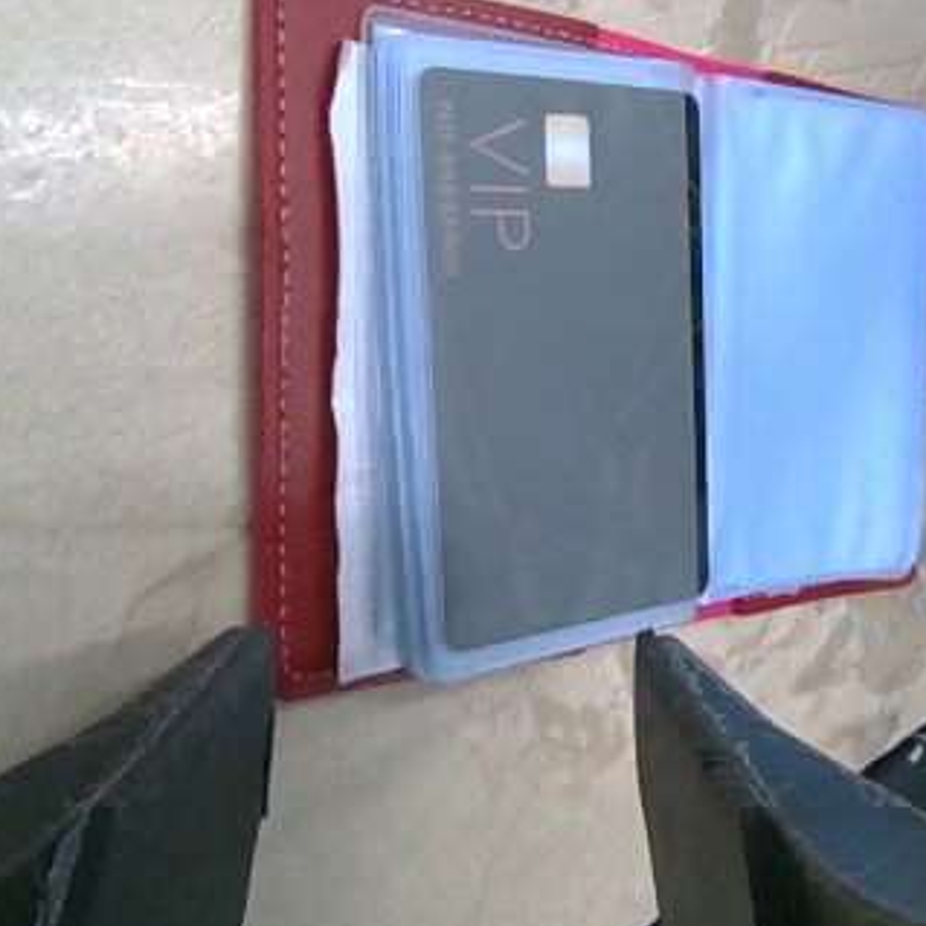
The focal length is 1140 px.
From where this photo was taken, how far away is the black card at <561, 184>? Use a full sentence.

The distance between the lens and the black card at <561, 184> is 17.3 centimetres.

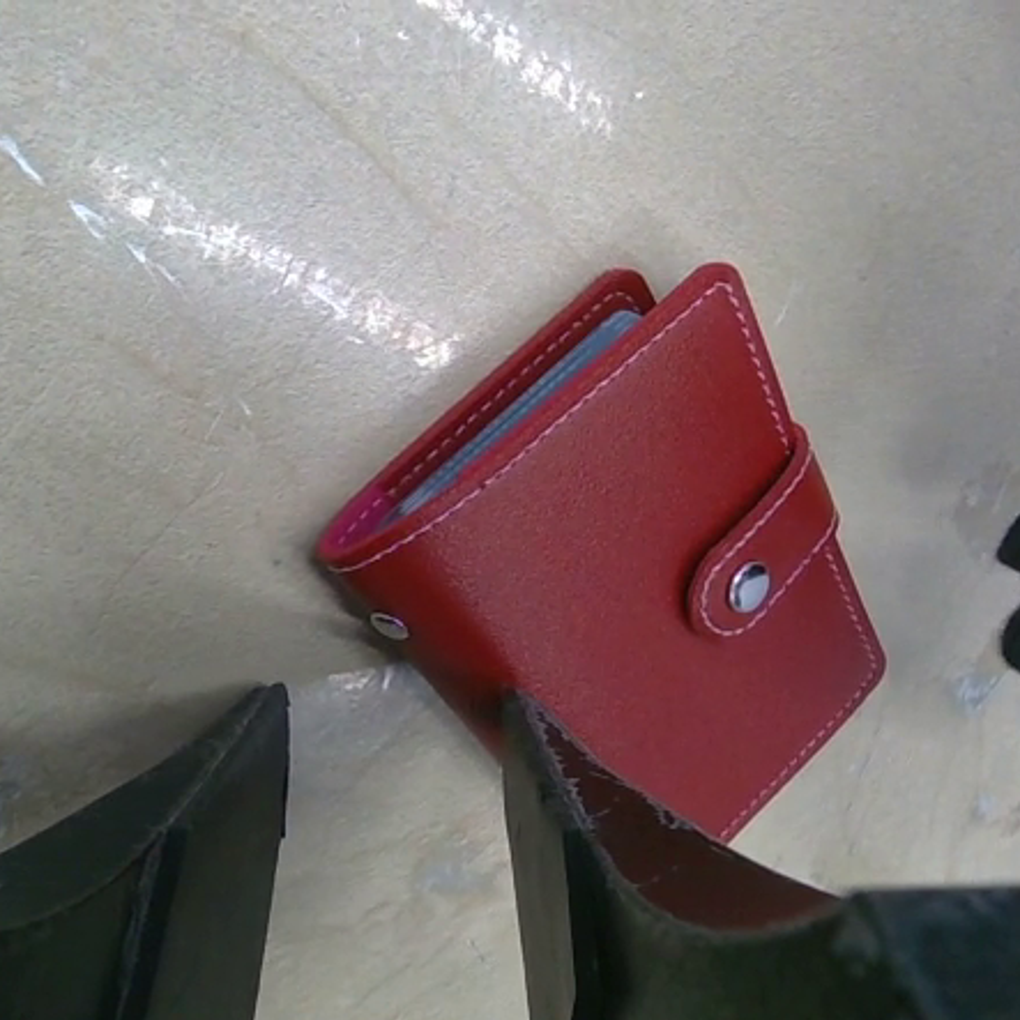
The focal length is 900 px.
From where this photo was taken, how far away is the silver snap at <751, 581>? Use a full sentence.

The distance between the lens and the silver snap at <751, 581> is 15.7 centimetres.

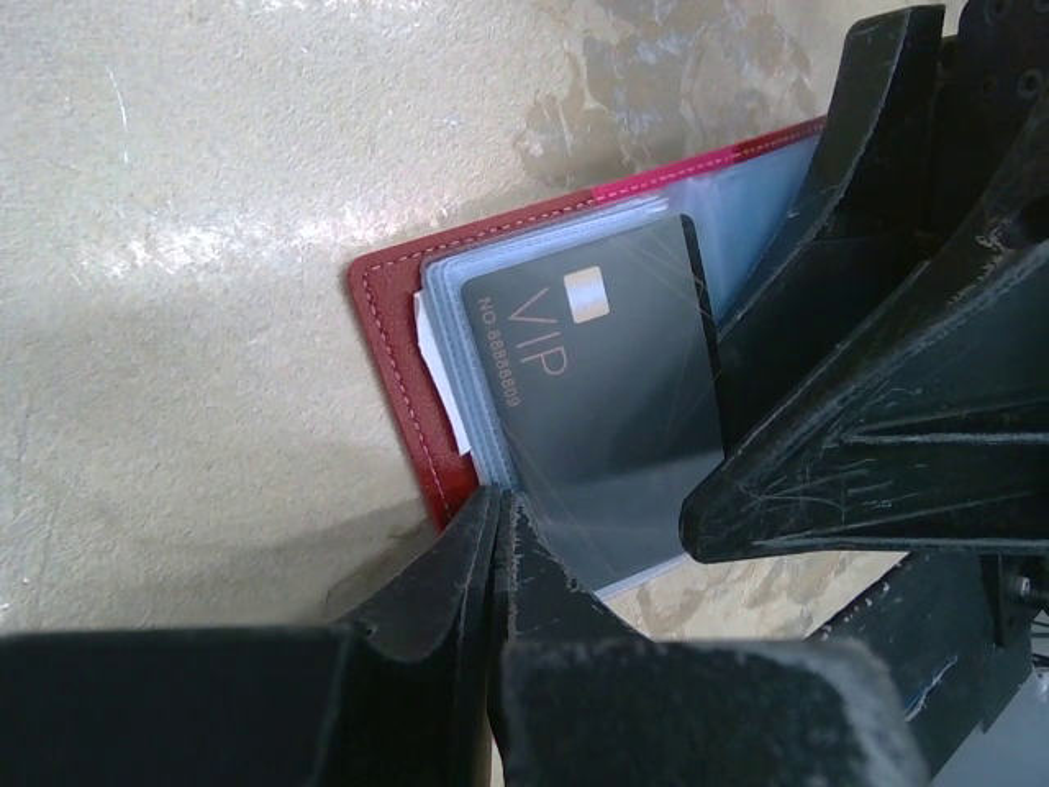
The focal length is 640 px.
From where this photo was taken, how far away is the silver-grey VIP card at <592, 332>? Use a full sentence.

The distance between the lens and the silver-grey VIP card at <592, 332> is 14.4 centimetres.

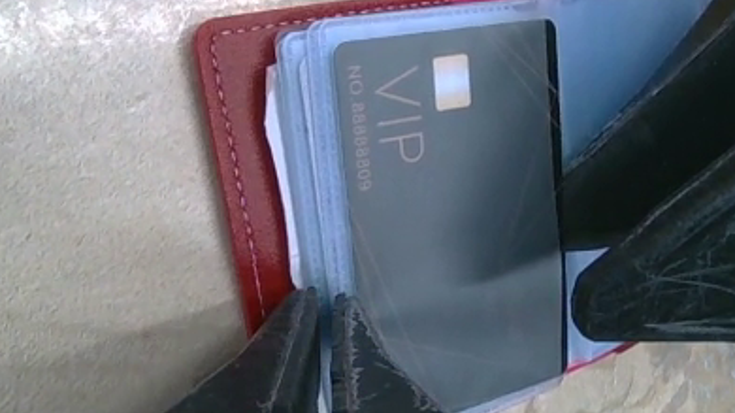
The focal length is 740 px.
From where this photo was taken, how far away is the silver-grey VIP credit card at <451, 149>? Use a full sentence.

The distance between the lens and the silver-grey VIP credit card at <451, 149> is 15.8 centimetres.

